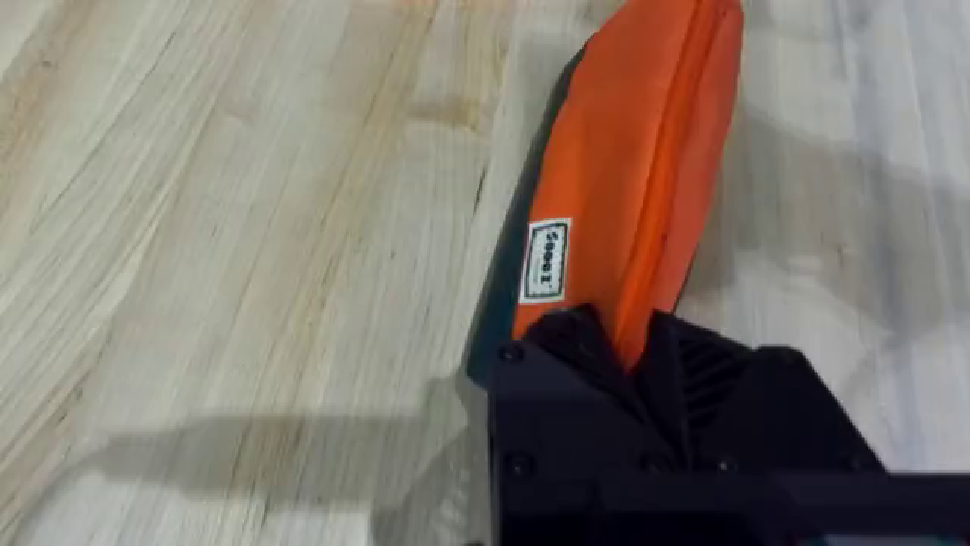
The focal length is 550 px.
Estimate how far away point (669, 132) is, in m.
0.199
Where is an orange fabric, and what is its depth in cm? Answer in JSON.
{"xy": [631, 158], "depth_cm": 20.0}
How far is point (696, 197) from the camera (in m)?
0.221
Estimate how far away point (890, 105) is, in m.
0.370
